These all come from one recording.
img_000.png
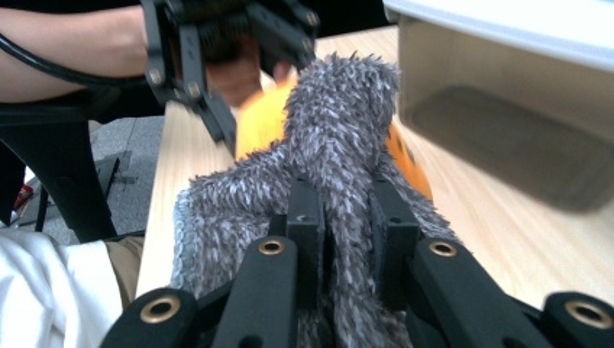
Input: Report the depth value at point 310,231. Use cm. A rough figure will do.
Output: 7 centimeters.
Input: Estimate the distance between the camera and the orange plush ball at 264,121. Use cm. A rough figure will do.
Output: 14 centimeters.
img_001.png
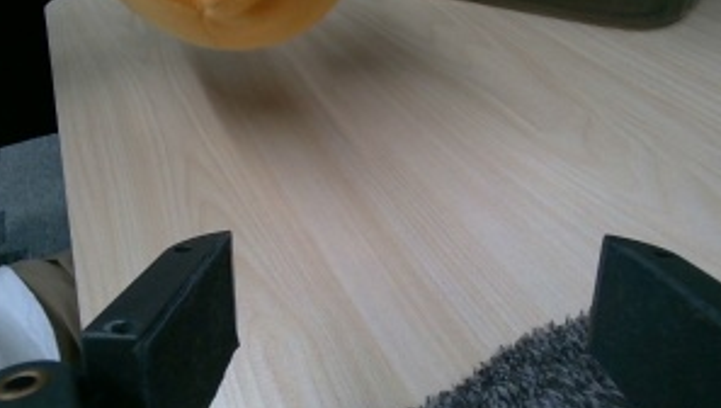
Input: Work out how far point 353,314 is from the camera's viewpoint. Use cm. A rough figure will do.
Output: 20 centimeters.
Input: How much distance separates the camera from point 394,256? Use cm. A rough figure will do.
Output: 22 centimeters.
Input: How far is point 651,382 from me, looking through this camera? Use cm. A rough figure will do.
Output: 8 centimeters.
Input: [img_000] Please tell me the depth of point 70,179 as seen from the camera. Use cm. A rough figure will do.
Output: 44 centimeters.
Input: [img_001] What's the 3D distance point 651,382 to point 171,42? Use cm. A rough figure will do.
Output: 41 centimeters.
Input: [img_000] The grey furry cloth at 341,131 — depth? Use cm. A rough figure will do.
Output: 9 centimeters.
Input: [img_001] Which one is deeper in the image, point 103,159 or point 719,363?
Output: Point 103,159.
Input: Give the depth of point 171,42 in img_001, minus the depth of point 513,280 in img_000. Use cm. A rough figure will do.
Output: 20 centimeters.
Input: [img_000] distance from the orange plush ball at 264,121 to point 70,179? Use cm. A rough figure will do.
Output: 43 centimeters.
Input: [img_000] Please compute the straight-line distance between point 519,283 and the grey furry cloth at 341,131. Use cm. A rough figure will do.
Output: 19 centimeters.
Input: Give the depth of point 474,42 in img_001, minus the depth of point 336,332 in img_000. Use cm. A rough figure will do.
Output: 26 centimeters.
